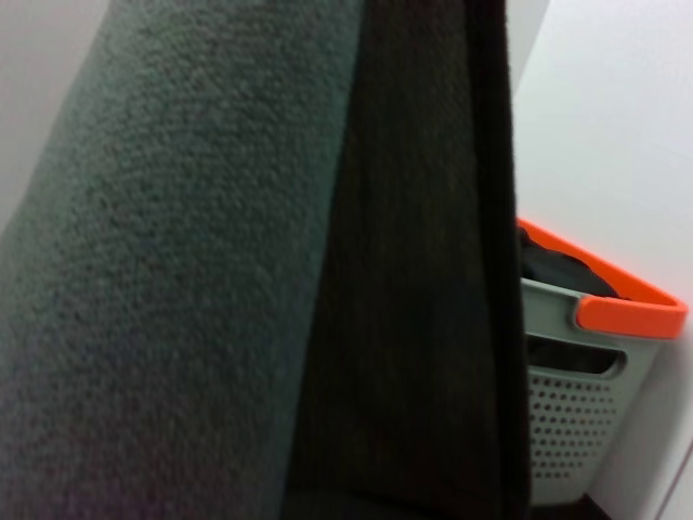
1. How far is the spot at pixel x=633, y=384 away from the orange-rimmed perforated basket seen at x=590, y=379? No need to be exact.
Around 47 mm
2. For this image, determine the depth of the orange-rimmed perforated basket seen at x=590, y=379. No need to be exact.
Around 494 mm
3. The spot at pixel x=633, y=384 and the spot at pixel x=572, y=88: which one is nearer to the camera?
The spot at pixel x=633, y=384
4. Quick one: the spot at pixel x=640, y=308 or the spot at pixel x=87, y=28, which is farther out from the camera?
The spot at pixel x=87, y=28
